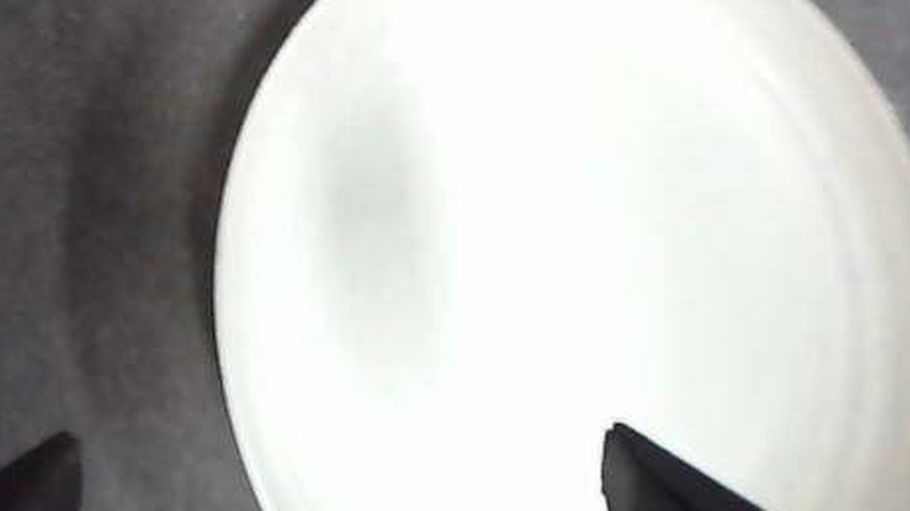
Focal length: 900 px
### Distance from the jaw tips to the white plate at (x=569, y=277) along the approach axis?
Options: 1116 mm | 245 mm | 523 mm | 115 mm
115 mm

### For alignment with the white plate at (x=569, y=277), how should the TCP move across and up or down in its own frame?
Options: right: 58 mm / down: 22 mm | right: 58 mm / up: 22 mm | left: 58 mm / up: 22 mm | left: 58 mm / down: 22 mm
right: 58 mm / down: 22 mm

